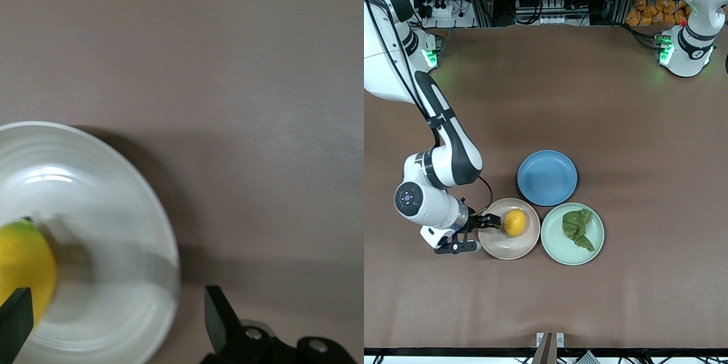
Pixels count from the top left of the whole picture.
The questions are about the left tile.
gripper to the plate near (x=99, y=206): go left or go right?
From the hand's current position, the plate near (x=99, y=206) is to the left.

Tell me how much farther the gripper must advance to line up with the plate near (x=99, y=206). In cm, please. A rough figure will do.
The forward distance from the fingertips along the tool axis to the plate near (x=99, y=206) is 5 cm.

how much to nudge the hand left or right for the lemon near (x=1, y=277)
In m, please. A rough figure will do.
Seen from the wrist camera, the lemon near (x=1, y=277) is offset from the fingertips by 0.07 m left.

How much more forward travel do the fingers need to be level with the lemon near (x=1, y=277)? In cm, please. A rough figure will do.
Along where the gripper points, the separation between its tips and the lemon near (x=1, y=277) is 2 cm.

